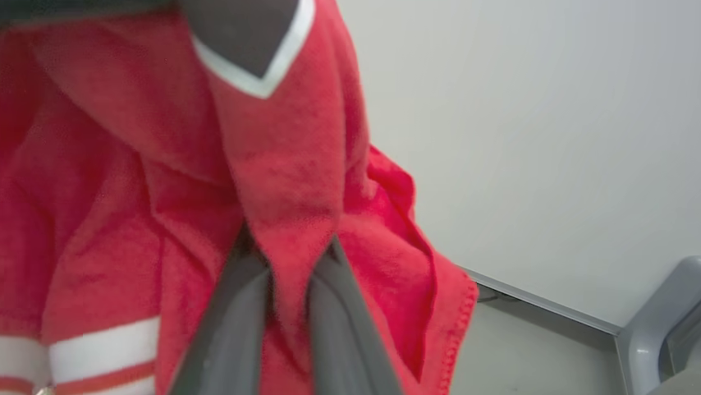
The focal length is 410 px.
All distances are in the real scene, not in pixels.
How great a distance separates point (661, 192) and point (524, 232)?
16.6 centimetres

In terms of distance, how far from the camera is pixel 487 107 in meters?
0.550

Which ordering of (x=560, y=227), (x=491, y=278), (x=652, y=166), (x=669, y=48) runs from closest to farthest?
(x=669, y=48) → (x=652, y=166) → (x=560, y=227) → (x=491, y=278)

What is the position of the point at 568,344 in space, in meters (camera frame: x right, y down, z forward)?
(0.354, 0.241, 0.719)

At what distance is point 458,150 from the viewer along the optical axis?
594 millimetres

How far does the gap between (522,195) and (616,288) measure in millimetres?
193

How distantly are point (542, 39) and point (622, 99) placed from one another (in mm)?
114

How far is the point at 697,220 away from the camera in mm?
538

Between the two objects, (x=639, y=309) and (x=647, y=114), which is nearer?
(x=647, y=114)

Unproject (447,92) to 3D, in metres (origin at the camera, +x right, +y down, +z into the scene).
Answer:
(0.128, -0.141, 0.555)

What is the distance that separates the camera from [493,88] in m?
0.534

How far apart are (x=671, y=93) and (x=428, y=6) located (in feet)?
0.927

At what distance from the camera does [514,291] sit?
691mm

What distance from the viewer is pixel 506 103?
539mm

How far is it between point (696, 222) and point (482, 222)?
0.247 meters

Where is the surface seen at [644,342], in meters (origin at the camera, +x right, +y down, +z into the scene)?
(0.420, 0.207, 0.635)

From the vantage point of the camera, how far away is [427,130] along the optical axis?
59.4 centimetres

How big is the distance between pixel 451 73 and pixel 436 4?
0.291 feet

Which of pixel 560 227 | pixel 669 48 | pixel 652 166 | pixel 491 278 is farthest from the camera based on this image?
pixel 491 278

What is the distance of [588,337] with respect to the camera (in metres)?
0.739

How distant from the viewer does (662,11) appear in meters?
0.439

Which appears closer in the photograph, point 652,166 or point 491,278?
point 652,166
